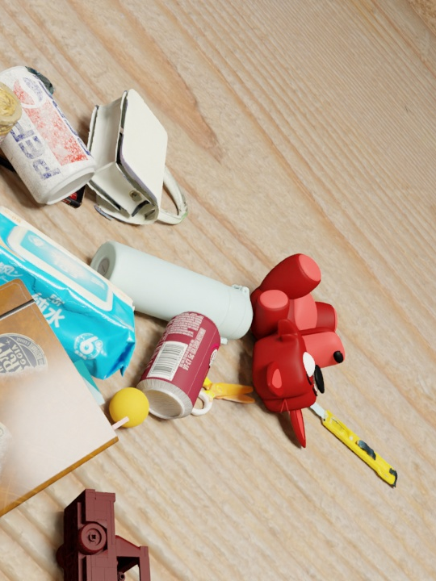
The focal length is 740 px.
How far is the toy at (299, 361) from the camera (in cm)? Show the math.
Edge pixels: (297, 253), (302, 447)
Physical size across the line of sight ≈ 24.1 cm
Size in the image = sqrt((302 - 297)^2 + (447 - 253)^2) = 194 px
Depth = focal length * physical size / size in the image = 740 * 24.1 / 194 = 91.9 cm
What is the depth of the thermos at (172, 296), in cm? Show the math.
Edge pixels: (90, 263), (252, 321)
Physical size across the line of sight ≈ 20.0 cm
Size in the image = sqrt((252 - 90)^2 + (321 - 263)^2) = 172 px
Depth = focal length * physical size / size in the image = 740 * 20.0 / 172 = 86.0 cm
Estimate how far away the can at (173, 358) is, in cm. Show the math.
Edge pixels: (199, 313), (158, 417)
Physical size across the line of sight ≈ 12.1 cm
Size in the image = sqrt((199 - 158)^2 + (417 - 313)^2) = 112 px
Depth = focal length * physical size / size in the image = 740 * 12.1 / 112 = 79.9 cm
